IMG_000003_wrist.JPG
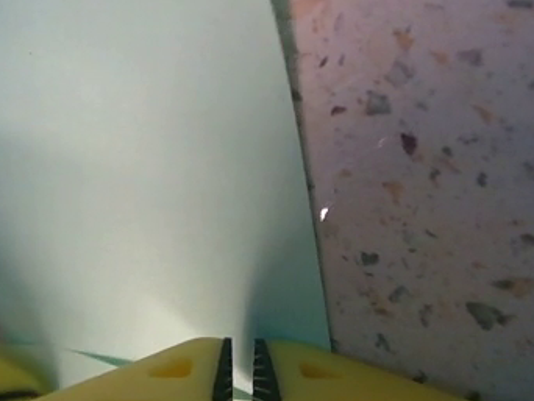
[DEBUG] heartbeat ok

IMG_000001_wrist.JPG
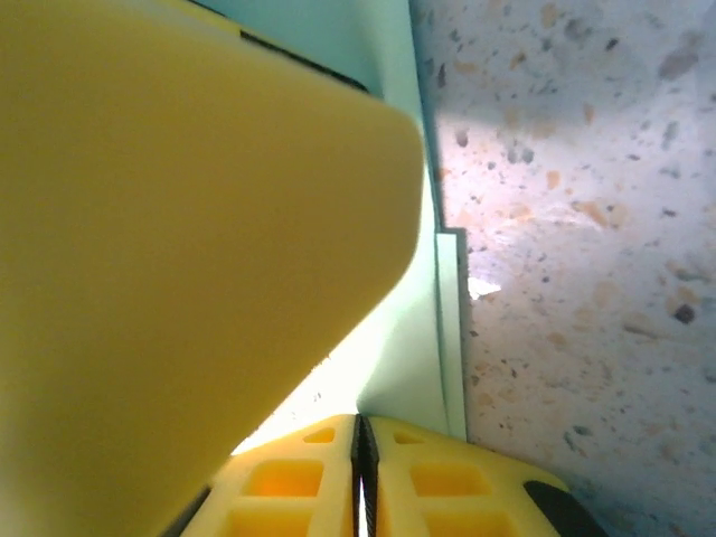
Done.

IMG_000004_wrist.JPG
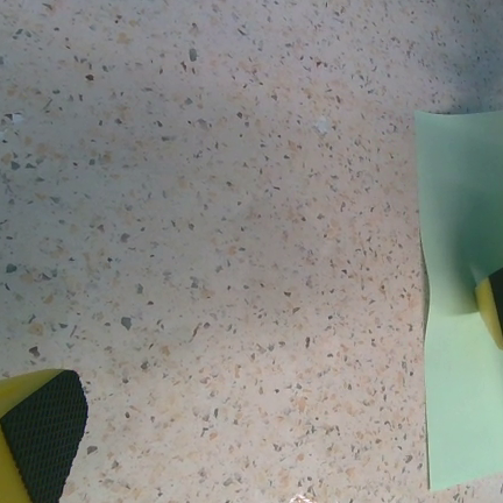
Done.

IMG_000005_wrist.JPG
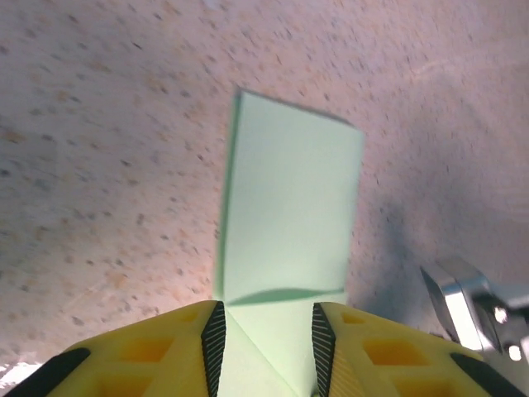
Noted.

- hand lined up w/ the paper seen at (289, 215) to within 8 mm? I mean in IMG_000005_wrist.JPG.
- No.
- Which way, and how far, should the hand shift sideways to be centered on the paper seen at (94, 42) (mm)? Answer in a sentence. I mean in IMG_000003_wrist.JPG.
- My estimate is 25 mm to the left.
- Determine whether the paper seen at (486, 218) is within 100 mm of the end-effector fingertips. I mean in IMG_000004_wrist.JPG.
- No.
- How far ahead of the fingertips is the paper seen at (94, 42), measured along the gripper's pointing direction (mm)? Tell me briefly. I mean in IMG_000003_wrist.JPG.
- 29 mm from the fingertips.
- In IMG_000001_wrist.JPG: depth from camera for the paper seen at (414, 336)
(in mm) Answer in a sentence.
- It's about 81 mm away.
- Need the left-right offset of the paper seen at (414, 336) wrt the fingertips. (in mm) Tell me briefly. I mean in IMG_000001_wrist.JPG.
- Maybe 9 mm to the right.
